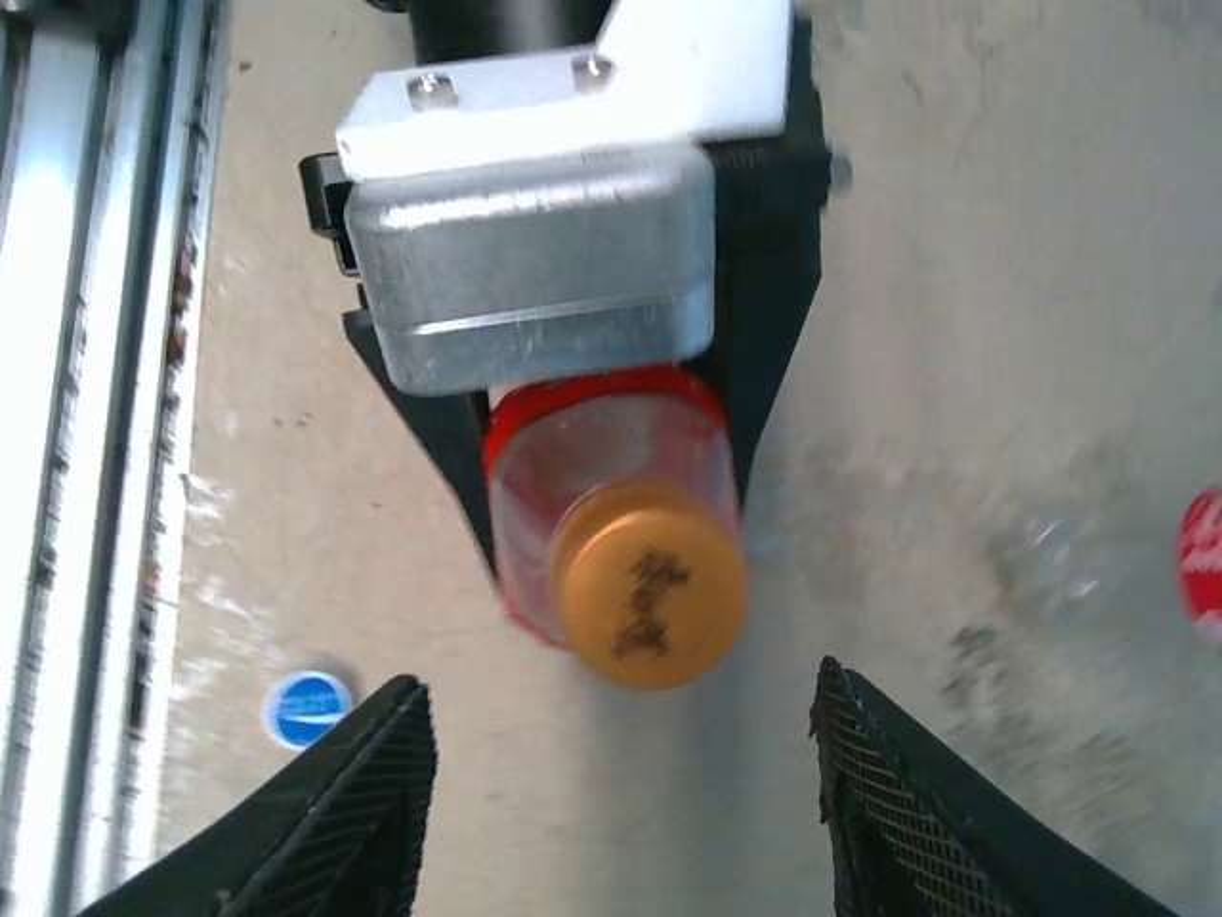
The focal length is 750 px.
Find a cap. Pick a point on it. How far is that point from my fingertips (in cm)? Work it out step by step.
Where the fingertips would meet: pixel (622, 709), depth ≈ 9.6 cm
Cap: pixel (646, 568), depth ≈ 10.8 cm
Forward = object depth − fingertip depth = 10.8 − 9.6 = 1.2 cm
Right of the fingertips ≈ 0.4 cm
Down from the fingertips ≈ -1.6 cm
Distance = √(forward² + right² + down²) = √(1.2² + 0.4² + (-1.6)²) = 2.0 cm
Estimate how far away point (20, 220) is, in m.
0.28
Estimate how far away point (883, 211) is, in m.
0.43
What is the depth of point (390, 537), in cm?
30.7
